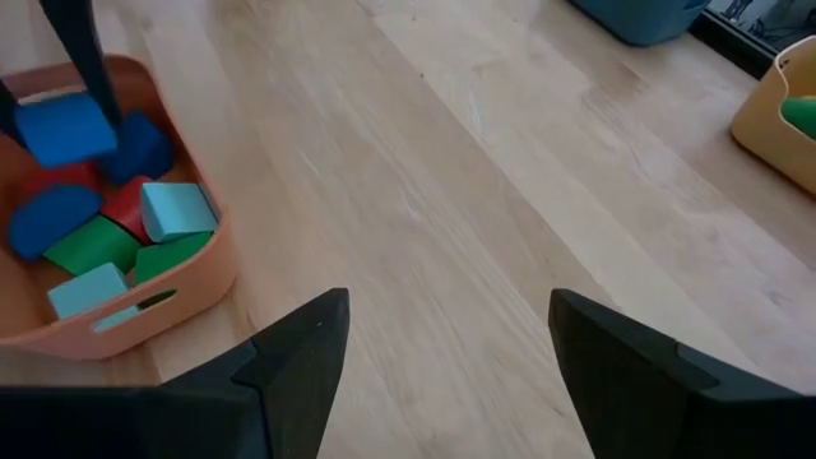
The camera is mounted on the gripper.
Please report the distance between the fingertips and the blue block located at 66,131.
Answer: 18.9 cm
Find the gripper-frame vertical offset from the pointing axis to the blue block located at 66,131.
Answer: up by 3.3 cm
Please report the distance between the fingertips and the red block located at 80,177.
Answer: 22.5 cm
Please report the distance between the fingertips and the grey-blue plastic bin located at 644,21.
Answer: 39.3 cm
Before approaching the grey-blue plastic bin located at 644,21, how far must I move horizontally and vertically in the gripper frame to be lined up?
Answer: right by 20.0 cm, then up by 10.3 cm
